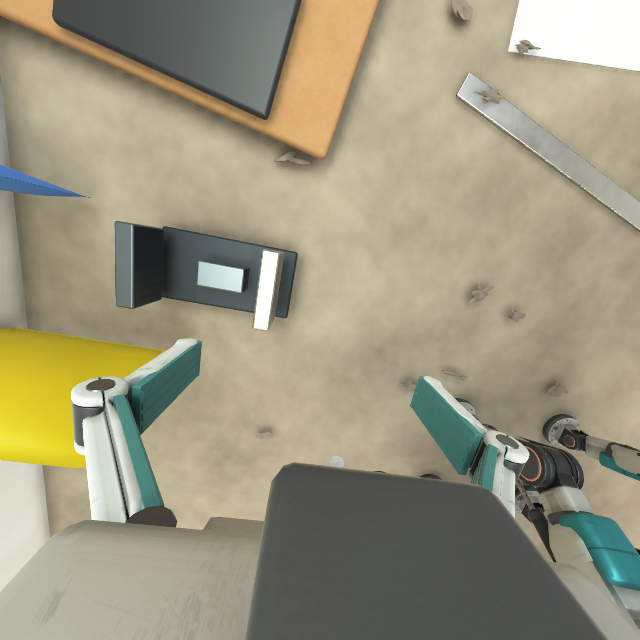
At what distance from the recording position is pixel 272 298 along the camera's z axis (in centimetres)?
43.4

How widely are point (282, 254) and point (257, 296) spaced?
9.4 centimetres

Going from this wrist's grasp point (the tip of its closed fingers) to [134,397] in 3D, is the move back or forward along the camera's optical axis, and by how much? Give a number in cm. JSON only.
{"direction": "back", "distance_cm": 6.5}

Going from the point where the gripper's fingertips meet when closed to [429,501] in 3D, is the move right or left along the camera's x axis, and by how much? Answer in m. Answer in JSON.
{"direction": "right", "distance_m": 0.019}

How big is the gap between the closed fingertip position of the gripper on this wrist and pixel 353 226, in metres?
0.469

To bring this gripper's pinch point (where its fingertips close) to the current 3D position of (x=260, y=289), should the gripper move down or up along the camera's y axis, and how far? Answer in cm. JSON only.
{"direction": "up", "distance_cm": 8.9}

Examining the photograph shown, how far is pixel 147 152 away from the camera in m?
0.505

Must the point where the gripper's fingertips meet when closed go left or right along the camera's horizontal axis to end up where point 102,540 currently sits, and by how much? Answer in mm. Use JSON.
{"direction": "left", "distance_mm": 27}

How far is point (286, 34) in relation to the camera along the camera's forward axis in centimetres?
41.7

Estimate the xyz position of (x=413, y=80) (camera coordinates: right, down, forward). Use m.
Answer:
(0.184, -0.472, 0.495)

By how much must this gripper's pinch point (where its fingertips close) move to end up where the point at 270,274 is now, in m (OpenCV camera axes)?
(-0.078, -0.113, 0.254)

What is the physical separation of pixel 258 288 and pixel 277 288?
5.5 centimetres

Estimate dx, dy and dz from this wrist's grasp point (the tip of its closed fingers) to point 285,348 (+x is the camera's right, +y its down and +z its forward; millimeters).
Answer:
(-81, 35, 460)

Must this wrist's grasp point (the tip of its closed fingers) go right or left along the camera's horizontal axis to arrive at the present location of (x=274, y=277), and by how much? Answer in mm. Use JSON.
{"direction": "left", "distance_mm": 71}

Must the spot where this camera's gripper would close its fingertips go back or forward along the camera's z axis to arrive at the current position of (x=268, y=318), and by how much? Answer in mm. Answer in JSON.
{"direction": "forward", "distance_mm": 274}

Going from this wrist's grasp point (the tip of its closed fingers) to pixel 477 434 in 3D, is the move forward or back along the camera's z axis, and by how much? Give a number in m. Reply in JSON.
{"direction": "back", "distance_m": 0.052}

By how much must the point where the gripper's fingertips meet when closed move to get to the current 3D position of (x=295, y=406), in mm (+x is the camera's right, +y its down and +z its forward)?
(-60, 195, 505)

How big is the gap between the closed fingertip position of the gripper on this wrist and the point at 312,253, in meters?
0.445

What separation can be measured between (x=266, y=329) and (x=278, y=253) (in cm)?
13.4

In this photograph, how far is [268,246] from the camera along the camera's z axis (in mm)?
533
